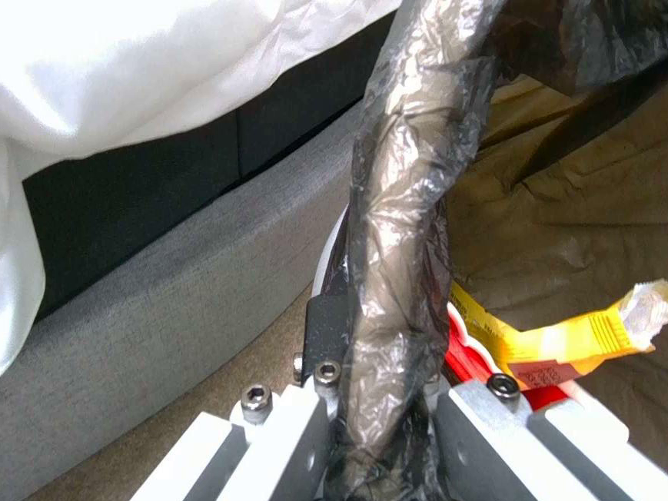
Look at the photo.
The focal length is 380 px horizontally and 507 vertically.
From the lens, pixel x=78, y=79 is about 15 cm away.
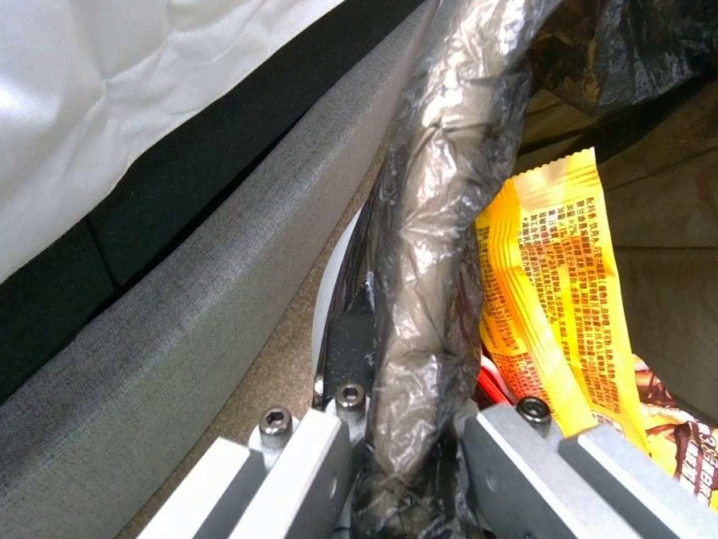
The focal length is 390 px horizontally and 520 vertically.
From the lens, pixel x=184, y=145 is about 29 cm away.
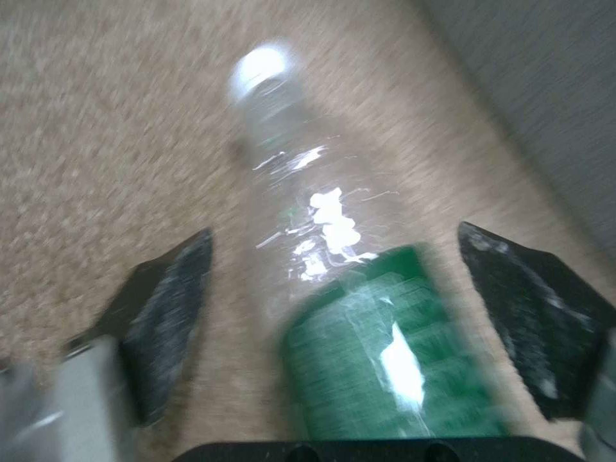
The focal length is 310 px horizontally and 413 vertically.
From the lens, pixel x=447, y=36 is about 28 cm away.
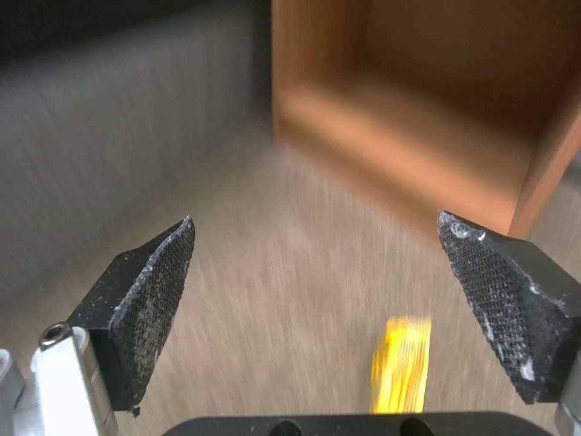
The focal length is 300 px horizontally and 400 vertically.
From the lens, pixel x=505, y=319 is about 8 cm away.
